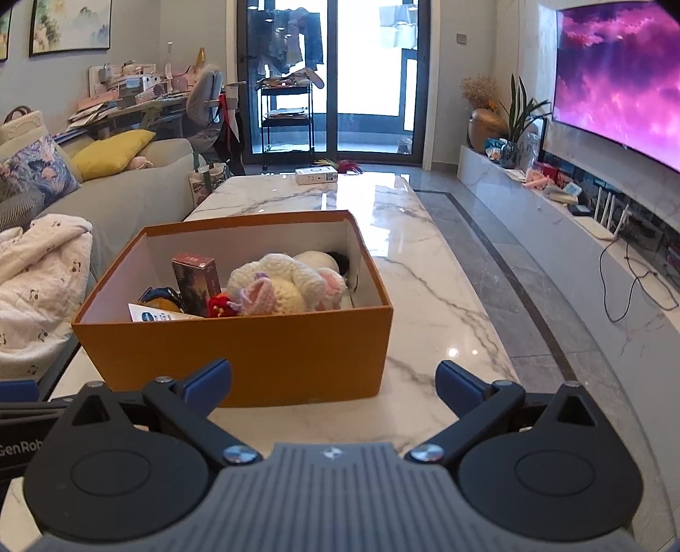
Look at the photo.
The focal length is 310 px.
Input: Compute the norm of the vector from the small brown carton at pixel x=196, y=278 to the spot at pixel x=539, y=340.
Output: 102.1 cm.
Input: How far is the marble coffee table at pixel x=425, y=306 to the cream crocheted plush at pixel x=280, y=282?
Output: 24.1 cm.
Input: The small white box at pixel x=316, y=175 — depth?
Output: 85.9 cm.
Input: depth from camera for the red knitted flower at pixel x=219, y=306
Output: 33.8 cm.
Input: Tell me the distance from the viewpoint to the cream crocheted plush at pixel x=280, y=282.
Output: 26.2 cm.
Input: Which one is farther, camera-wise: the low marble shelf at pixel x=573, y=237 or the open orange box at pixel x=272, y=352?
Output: The low marble shelf.
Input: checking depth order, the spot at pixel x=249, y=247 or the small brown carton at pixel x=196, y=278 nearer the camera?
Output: The small brown carton at pixel x=196, y=278.
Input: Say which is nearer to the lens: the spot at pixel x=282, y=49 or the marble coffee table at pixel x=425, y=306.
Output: The marble coffee table at pixel x=425, y=306.
